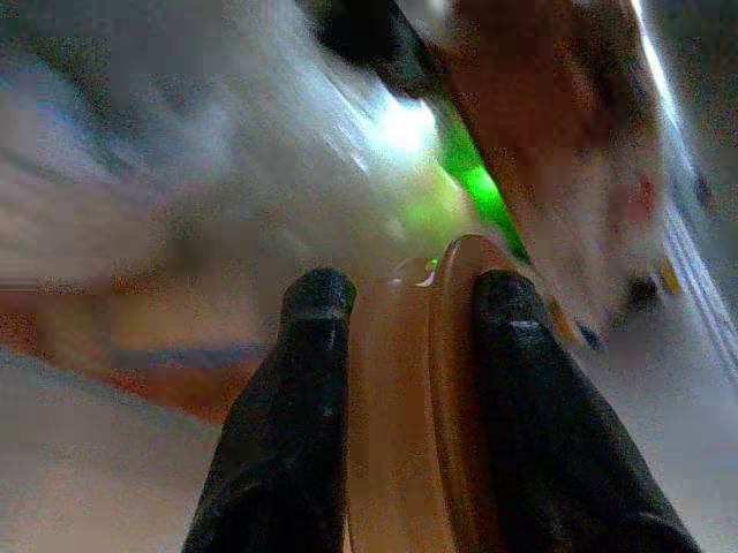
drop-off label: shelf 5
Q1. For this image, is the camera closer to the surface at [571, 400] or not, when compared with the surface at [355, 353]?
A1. yes

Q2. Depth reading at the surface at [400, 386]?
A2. 7.7cm

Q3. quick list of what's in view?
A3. two gripper fingers, a brown rounded object, a green glow, blurred background

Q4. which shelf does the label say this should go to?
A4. The label says shelf 5.

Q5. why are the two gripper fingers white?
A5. They aren't white, both fingers are black.

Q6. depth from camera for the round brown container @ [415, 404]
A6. 7.4cm

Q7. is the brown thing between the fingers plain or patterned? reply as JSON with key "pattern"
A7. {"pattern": "plain"}

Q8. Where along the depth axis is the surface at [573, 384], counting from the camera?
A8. 6.4cm

